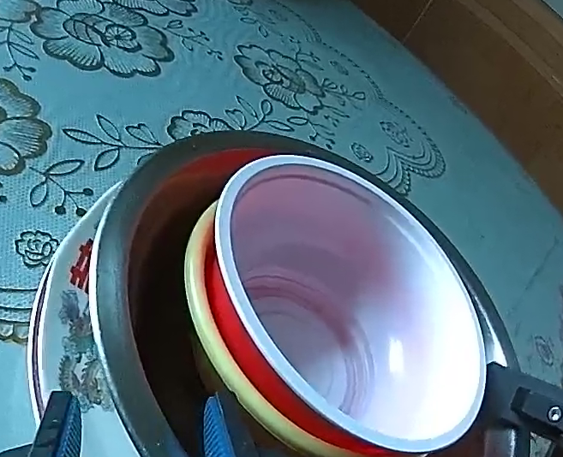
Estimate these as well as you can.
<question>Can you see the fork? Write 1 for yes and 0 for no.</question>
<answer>0</answer>
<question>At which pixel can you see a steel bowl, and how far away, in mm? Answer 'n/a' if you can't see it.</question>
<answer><135, 400>, 106mm</answer>
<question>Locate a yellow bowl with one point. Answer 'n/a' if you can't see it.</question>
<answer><197, 305></answer>
